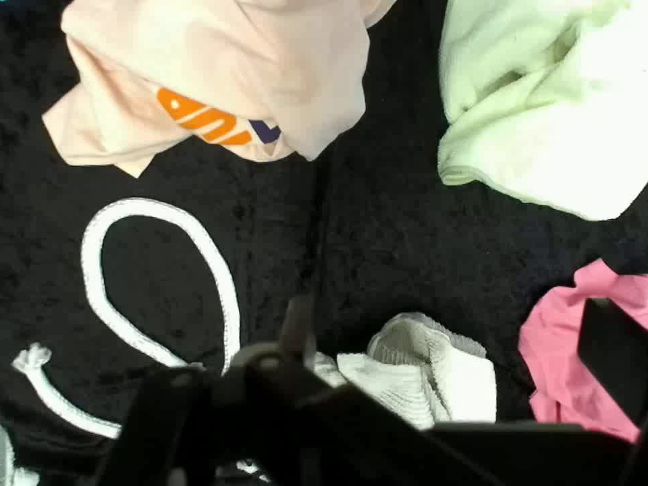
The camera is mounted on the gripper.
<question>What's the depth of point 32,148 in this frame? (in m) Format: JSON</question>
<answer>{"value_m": 0.386}</answer>
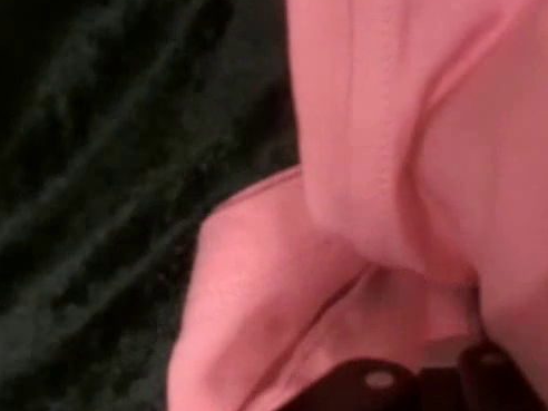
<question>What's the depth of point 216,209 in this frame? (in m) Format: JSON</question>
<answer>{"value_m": 0.187}</answer>
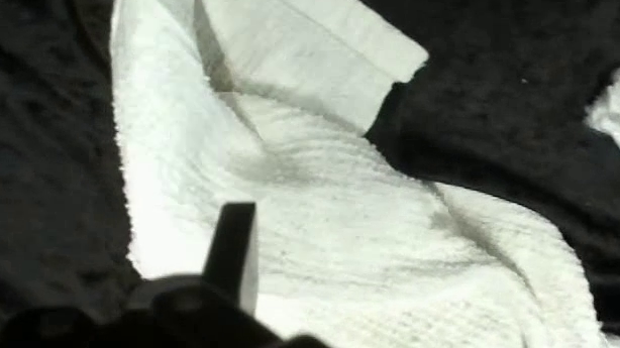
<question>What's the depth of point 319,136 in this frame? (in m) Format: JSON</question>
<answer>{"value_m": 0.297}</answer>
